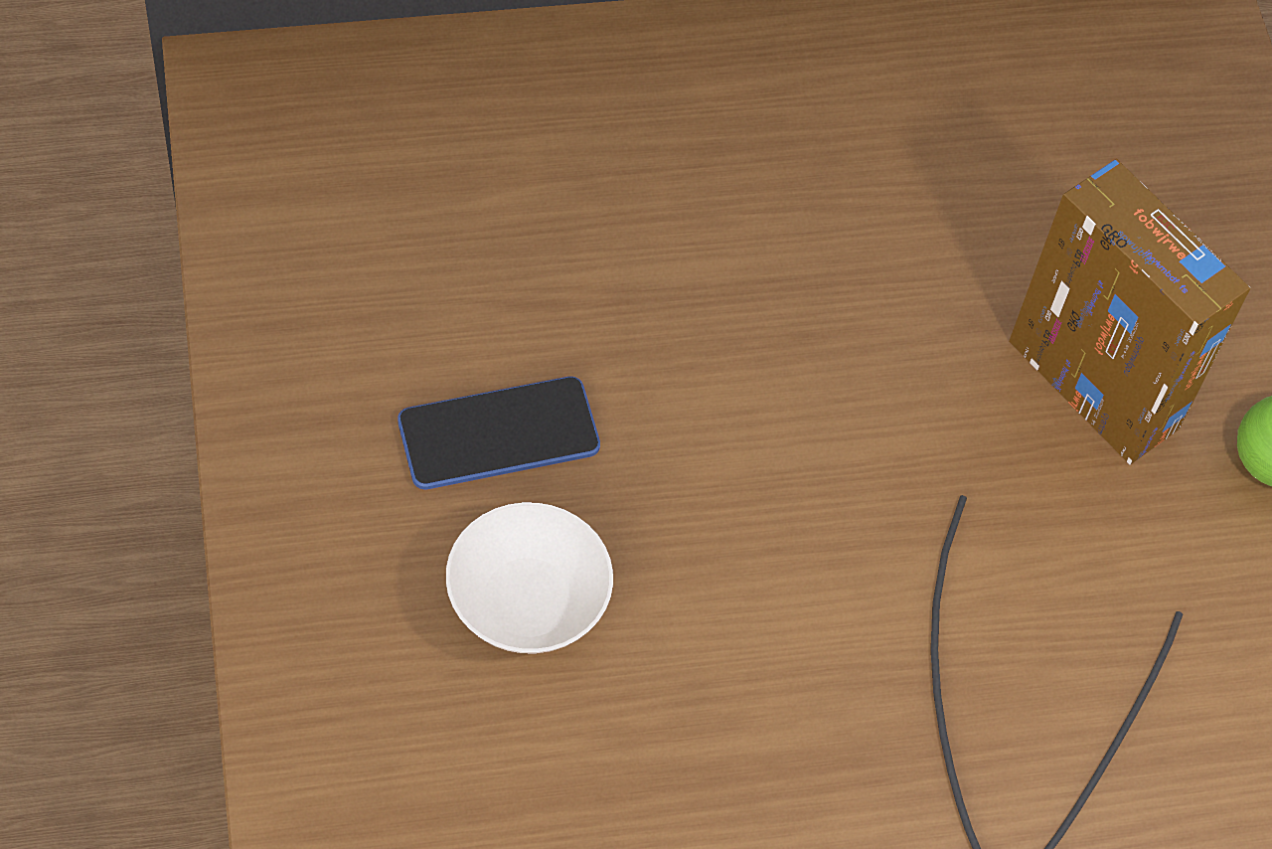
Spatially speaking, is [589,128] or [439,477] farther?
[589,128]

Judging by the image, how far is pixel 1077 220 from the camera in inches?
79.54

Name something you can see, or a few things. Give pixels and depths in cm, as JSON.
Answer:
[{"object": "bowl", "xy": [529, 578], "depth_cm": 205.7}, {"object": "box", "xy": [1126, 310], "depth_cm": 203.2}]

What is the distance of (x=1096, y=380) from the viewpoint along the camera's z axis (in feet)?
6.969

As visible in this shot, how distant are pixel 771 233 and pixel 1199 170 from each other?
1.315 ft

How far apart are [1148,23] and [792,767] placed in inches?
32.97

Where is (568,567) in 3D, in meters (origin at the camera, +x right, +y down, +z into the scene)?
(-0.054, 0.115, 2.059)

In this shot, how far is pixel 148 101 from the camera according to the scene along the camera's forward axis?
3.239 m

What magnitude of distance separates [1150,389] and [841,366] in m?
0.268

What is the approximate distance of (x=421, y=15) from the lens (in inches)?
92.10

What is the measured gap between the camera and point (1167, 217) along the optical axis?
2012 millimetres

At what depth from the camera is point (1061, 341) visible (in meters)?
2.136

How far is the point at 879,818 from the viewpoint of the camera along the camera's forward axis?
6.493 feet

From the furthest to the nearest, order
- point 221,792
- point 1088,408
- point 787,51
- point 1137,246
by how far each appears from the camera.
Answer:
point 221,792
point 787,51
point 1088,408
point 1137,246

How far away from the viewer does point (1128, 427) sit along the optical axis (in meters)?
2.123

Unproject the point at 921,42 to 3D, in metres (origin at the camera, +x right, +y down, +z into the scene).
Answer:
(0.264, -0.353, 2.366)

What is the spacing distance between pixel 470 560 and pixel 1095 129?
725 millimetres

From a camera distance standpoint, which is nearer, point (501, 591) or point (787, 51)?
point (501, 591)
